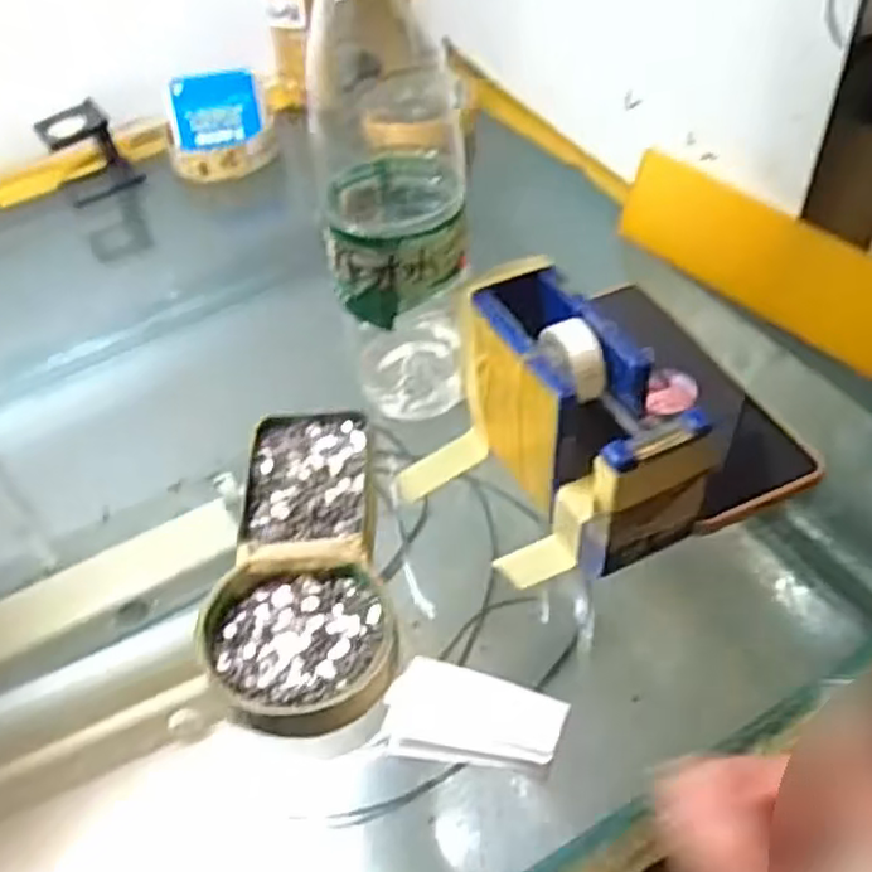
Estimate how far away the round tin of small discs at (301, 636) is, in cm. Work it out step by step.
Edges: (199, 650), (399, 650)
True size ≈ 8.4 cm
Apparent size = 399 - 199 = 200 px
Focal length ≈ 850 px
Distance from the camera = focal length * true size / apparent size = 850 * 8.4 / 200 = 35.7 cm
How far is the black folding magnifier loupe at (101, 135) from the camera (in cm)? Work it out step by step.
Edges: (64, 109), (112, 196)
True size ≈ 6.9 cm
Apparent size = sqrt((112 - 64)^2 + (196 - 109)^2) = 99 px
Distance from the camera = focal length * true size / apparent size = 850 * 6.9 / 99 = 59.2 cm
